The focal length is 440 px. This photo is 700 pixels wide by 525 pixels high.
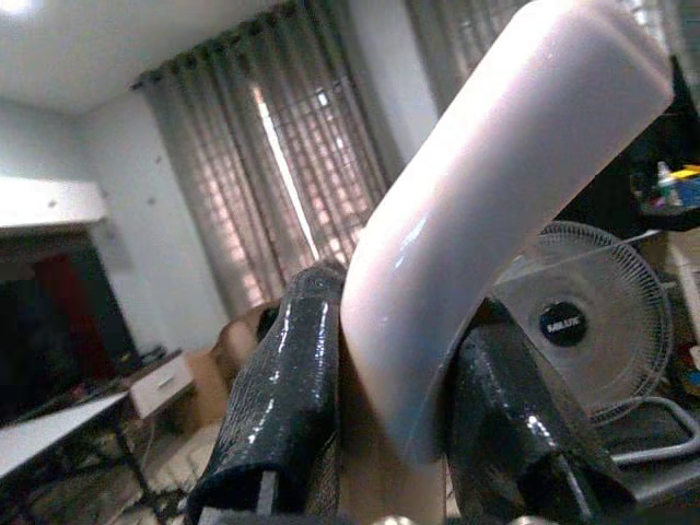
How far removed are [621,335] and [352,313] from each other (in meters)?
0.98

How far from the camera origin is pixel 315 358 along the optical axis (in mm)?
61

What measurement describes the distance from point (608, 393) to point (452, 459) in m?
0.99

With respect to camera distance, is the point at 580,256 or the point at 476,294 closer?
the point at 476,294

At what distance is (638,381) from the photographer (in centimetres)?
88.3

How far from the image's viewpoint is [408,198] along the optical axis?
0.224 feet

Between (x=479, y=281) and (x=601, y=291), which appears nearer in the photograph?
(x=479, y=281)

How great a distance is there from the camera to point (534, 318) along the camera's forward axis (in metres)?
0.90

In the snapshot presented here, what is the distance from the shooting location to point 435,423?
0.232 ft

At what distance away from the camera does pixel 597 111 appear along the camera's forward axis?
0.06m

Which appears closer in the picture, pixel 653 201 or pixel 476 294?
pixel 476 294

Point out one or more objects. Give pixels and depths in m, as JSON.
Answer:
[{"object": "dustpan handle", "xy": [493, 197], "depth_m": 0.064}]

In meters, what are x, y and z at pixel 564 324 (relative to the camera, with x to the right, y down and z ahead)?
(0.431, 0.133, 0.881)

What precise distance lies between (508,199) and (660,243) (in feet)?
4.01

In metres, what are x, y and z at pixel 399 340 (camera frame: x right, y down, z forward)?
(0.008, 0.013, 0.067)

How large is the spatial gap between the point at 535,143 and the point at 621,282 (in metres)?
0.97

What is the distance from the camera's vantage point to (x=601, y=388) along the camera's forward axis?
0.88 m

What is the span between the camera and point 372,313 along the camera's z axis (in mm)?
68
